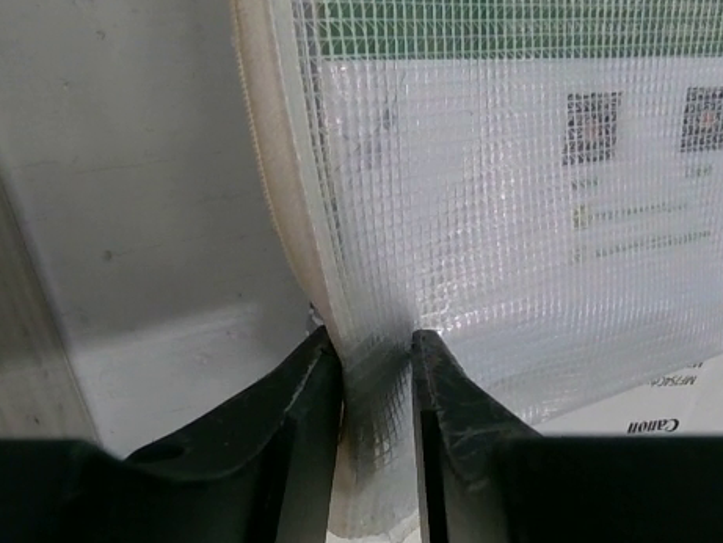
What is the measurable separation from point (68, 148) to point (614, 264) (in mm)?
156

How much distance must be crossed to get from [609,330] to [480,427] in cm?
13.0

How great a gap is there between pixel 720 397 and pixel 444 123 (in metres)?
0.200

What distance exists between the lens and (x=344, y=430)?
15.3 centimetres

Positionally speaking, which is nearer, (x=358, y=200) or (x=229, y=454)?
(x=229, y=454)

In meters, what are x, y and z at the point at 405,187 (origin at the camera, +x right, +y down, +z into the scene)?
(0.011, -0.021, 0.152)

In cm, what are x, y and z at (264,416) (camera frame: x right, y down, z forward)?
(-1.4, 2.1, 9.2)

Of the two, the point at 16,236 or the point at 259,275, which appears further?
the point at 259,275

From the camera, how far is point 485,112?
0.509 ft

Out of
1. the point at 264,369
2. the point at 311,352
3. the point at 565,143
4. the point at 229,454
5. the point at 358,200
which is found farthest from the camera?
the point at 264,369

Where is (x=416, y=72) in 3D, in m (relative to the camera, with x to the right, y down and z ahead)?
(0.013, -0.047, 0.144)

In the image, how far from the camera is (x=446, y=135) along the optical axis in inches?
6.00

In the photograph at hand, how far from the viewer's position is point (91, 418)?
17.7cm

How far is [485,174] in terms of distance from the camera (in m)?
0.161

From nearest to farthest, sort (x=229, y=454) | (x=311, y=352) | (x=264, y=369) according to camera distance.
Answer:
(x=229, y=454)
(x=311, y=352)
(x=264, y=369)

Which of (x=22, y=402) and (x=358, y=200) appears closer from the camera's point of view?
(x=358, y=200)

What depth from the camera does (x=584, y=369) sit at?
0.655 feet

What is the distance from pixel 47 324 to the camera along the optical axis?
0.163 m

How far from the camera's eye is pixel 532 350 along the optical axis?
185 millimetres

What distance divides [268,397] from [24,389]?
0.332 ft

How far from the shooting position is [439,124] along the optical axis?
15.1 centimetres

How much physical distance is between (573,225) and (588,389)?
6.3 centimetres

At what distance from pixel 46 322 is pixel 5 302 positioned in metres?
0.011
